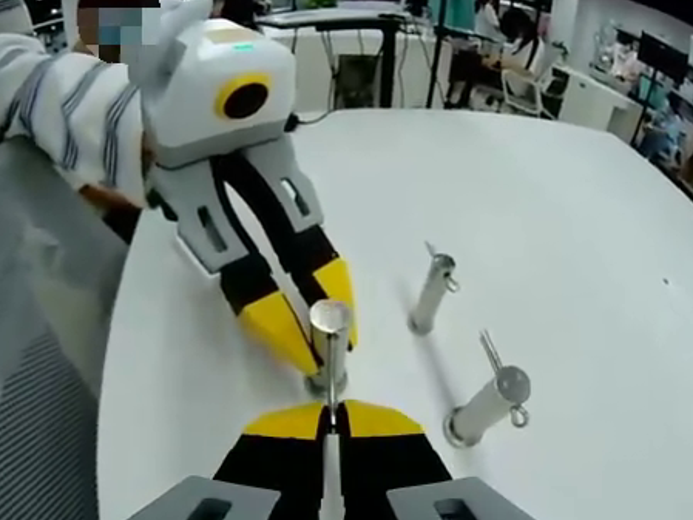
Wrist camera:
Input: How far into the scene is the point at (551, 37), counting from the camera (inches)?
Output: 146.0
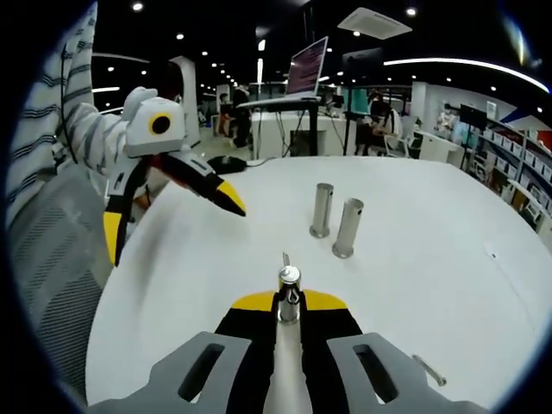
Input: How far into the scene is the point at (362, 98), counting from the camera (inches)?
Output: 55.1
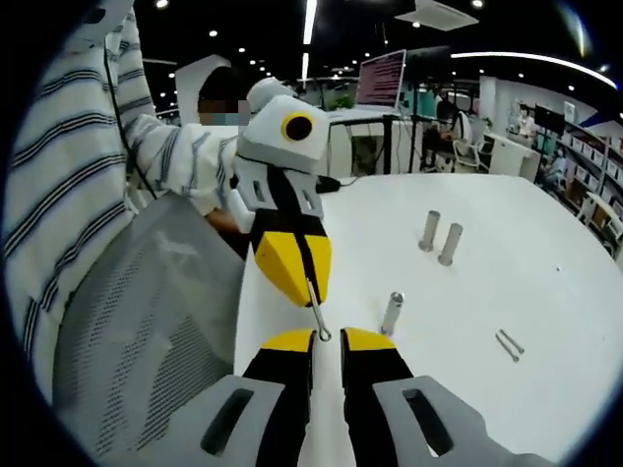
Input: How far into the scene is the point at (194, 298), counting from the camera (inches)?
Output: 8.9
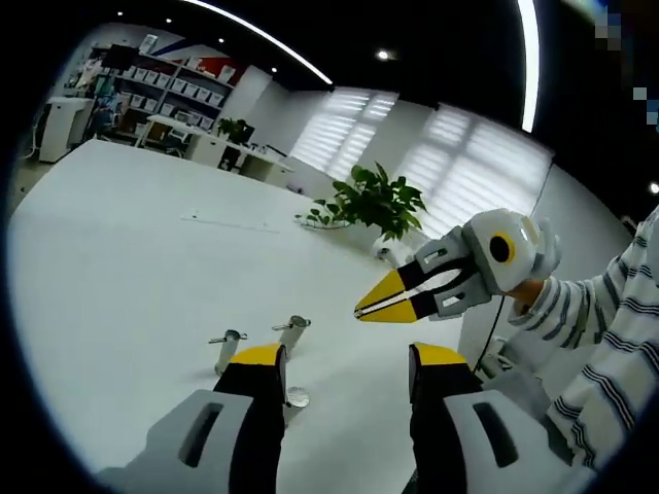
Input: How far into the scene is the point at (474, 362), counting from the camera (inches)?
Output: 73.3
